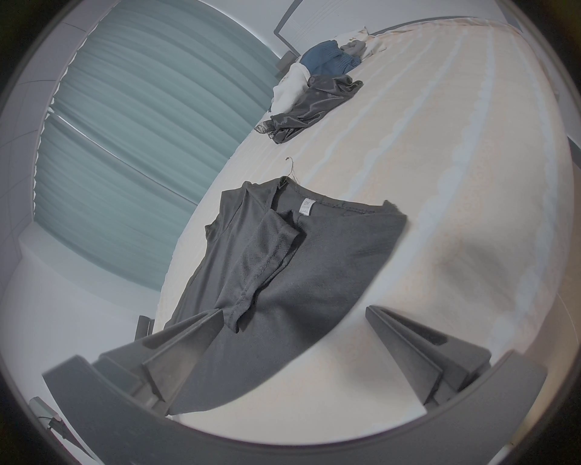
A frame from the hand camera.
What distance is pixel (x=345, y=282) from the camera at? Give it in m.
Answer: I'd estimate 0.096 m.
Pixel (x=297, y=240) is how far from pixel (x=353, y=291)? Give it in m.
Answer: Best guess: 0.080 m.
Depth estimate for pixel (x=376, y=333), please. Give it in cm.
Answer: It's roughly 7.6 cm from the lens.
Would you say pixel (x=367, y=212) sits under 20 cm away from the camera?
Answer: yep
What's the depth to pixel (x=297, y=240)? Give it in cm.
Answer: I'd say 15.8 cm.
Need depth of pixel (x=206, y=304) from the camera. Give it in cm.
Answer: The camera is 24.0 cm from pixel (x=206, y=304).
